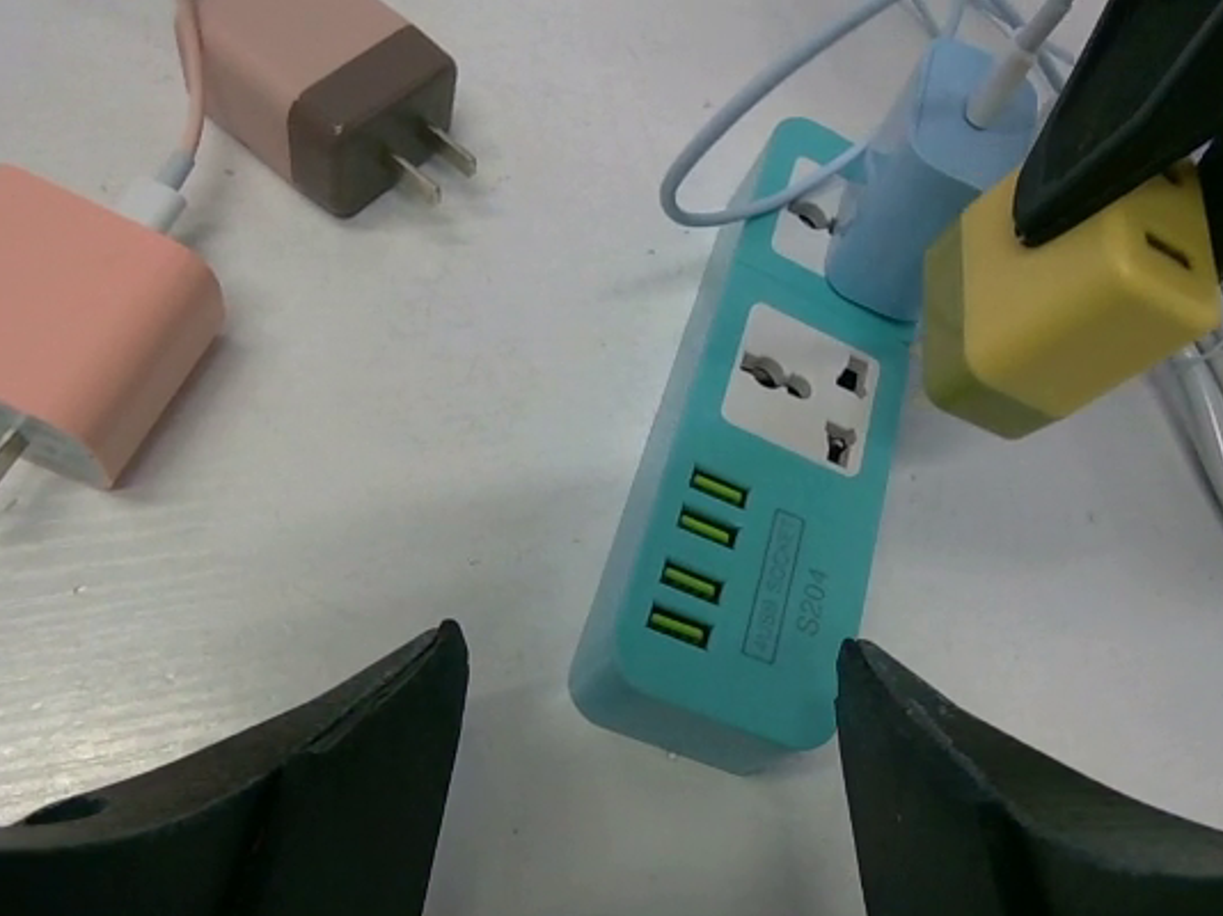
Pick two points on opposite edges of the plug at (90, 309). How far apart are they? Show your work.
Actual span ≈ 5.0 cm
Opposite edges: (90, 202), (90, 482)
Span in pixels = 482 - 202 = 280 px
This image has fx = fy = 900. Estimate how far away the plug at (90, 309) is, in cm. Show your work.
Depth = focal length · actual span / span in pixels = 900 · 5.0 / 280 = 16.1 cm
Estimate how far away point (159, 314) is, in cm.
15.9
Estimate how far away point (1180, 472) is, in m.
0.279
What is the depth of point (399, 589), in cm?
18.2
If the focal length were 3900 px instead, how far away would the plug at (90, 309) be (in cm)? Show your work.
Depth = focal length · actual span / span in pixels = 3900 · 5.0 / 280 = 69.6 cm
